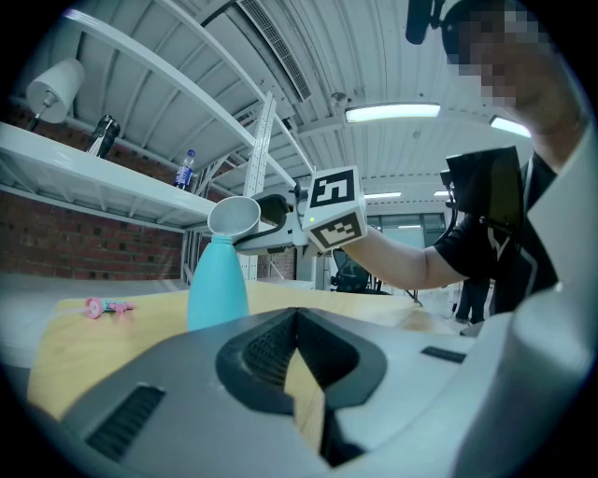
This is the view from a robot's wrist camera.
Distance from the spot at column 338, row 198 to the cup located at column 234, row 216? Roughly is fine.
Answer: 0.16 m
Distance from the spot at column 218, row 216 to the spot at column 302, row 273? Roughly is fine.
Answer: 2.28 m
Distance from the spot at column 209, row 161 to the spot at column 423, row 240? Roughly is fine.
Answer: 5.67 m
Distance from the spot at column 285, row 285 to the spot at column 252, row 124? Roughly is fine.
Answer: 1.26 m
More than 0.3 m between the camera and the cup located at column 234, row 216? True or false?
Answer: false
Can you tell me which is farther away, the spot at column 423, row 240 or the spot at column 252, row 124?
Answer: the spot at column 423, row 240
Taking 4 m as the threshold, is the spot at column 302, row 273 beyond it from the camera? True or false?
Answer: false
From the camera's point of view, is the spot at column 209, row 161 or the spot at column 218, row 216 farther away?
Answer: the spot at column 209, row 161
